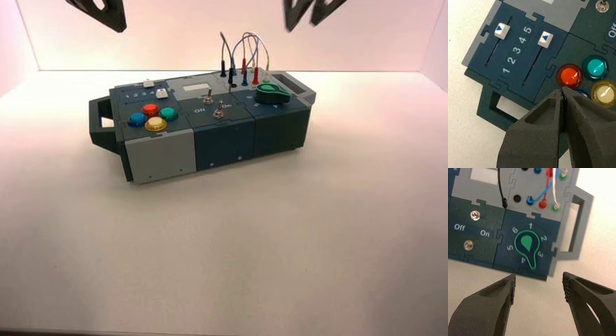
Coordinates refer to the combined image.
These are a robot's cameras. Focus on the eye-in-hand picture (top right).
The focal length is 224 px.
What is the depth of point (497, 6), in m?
0.303
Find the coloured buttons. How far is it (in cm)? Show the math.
Location: (595, 67)
Opposite edges: (582, 68), (608, 68)
Apparent size = 608 - 582 = 26 px
True size ~ 3.1 cm
Depth = focal length * true size / apparent size = 224 * 3.1 / 26 = 26.7 cm
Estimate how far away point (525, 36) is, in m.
0.292
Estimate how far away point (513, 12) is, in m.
0.299
